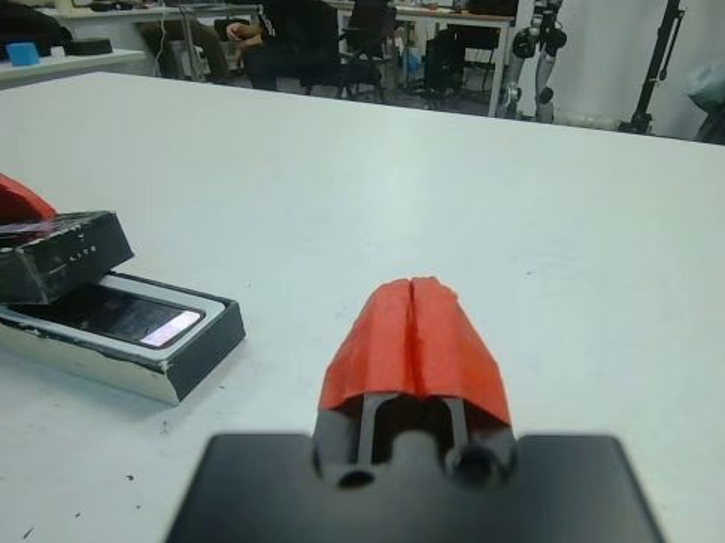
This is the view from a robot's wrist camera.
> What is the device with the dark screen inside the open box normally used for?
It looks like a phone, which is normally used for calls, messages and apps.
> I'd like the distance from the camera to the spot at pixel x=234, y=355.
About 209 mm
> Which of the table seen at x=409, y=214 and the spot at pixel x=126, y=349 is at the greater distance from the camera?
The table seen at x=409, y=214
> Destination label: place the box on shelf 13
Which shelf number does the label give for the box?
The label says the box goes on shelf 13.
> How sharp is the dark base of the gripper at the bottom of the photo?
Blurry and out of focus
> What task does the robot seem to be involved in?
It seems to be opening or closing the box that holds a phone.
